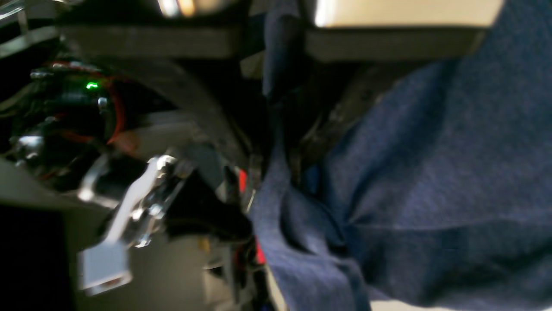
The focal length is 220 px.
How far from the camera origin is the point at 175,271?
2.662m
